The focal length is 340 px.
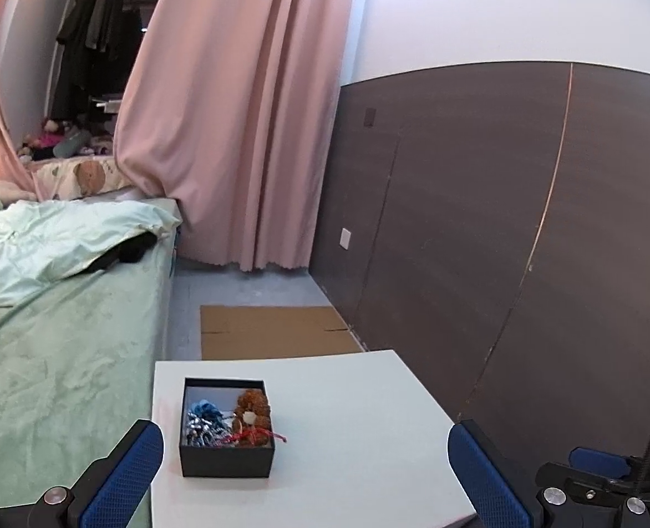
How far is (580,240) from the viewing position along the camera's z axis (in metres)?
0.604

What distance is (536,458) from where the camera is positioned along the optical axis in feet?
2.010

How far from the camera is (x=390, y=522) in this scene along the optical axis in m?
0.300

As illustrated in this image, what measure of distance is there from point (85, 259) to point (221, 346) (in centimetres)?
70.3

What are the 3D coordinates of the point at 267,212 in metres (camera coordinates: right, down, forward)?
(-0.315, -0.288, 1.863)

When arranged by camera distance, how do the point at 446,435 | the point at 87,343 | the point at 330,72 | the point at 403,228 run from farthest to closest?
the point at 330,72 → the point at 403,228 → the point at 87,343 → the point at 446,435

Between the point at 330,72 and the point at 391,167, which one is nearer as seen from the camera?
the point at 391,167

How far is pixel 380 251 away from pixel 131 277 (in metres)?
0.968

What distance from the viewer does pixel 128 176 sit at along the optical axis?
4.826 ft

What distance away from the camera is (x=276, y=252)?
200.7 centimetres

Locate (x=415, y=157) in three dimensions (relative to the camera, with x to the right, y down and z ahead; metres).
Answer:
(0.339, -0.408, 1.212)

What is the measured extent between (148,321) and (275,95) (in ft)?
4.792

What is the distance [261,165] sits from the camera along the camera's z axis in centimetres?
174.8

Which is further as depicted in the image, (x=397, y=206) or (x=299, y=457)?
(x=397, y=206)

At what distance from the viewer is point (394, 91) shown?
1.347m

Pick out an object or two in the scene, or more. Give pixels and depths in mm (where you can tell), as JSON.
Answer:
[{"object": "dark wall panel", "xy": [551, 214], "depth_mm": 684}, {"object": "white table", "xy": [345, 470], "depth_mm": 371}, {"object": "red cord", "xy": [275, 436]}, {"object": "brown beaded bracelet", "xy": [252, 409]}, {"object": "small black open box", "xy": [227, 456], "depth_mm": 310}]

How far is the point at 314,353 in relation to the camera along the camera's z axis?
137.6cm

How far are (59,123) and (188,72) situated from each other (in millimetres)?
1386
